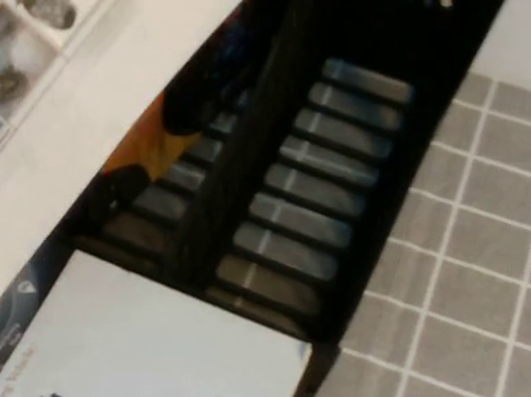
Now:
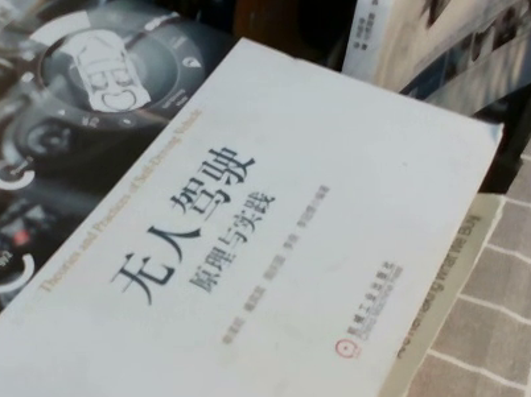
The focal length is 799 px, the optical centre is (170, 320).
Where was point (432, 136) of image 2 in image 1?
[248, 357]
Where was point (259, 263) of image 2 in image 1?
out of view
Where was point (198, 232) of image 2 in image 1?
out of view
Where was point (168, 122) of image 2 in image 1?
[1, 367]
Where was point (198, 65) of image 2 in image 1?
[33, 290]
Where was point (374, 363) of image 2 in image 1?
out of view
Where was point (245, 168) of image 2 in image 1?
out of view
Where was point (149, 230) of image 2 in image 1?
out of view
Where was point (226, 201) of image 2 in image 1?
out of view
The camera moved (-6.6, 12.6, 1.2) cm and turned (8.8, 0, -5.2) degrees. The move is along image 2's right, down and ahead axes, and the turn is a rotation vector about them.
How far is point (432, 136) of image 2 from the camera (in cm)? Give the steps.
Match in image 1: (248, 357)
Lens distortion: small
Corrected for the turn = (248, 357) rotated by (-8.8, 0, 5.2) degrees = (240, 489)
Disparity in y = 489 - 136 = 353 px
Pixels from centre = 489 - 320 = 169 px
Depth = (focal length * move down - pixels from centre * move ahead) / disparity = (799 * 12.6 - 169 * 1.2) / 353 = (10067.4 - 202.8) / 353 = 9864.6 / 353 = 27.9 cm
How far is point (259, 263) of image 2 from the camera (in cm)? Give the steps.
Match in image 1: out of view, so can't triangulate
Estimated depth ~ 24.4 cm
